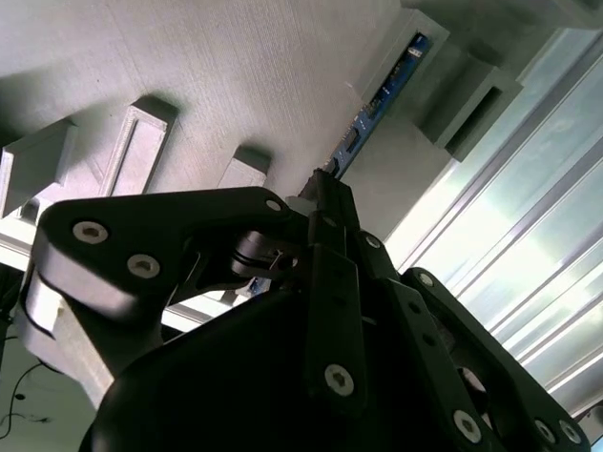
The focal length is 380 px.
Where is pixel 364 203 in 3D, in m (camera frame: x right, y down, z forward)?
(0.032, -0.011, 0.192)

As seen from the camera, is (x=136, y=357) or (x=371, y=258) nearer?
(x=136, y=357)

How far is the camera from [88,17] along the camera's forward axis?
14.7cm

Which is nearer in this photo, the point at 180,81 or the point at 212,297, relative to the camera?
the point at 180,81

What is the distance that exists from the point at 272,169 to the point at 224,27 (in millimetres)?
64

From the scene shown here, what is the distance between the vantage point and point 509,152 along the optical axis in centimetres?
18.3

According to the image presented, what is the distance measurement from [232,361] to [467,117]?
0.415 feet

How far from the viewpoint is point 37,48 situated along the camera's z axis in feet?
0.504

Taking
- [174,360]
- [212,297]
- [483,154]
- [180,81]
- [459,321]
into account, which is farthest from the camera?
[212,297]

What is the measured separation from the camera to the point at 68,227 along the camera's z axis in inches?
2.92

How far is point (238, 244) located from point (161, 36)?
0.099 m

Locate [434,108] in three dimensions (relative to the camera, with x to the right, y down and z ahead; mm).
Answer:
(58, -51, 163)

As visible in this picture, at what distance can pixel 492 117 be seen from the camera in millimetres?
144

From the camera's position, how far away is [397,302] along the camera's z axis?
0.314 feet

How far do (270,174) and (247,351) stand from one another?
12.2cm

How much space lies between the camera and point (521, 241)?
0.688ft

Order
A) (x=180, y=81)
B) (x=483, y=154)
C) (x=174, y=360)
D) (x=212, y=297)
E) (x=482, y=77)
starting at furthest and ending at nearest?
(x=212, y=297), (x=483, y=154), (x=180, y=81), (x=482, y=77), (x=174, y=360)

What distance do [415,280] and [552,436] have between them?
0.052 m

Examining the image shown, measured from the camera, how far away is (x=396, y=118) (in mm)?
169

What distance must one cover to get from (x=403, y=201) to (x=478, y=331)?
0.307 ft

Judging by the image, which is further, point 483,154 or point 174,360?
point 483,154

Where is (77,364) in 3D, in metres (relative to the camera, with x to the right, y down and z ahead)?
(-0.043, 0.027, 0.072)

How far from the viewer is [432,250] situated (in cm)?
21.3
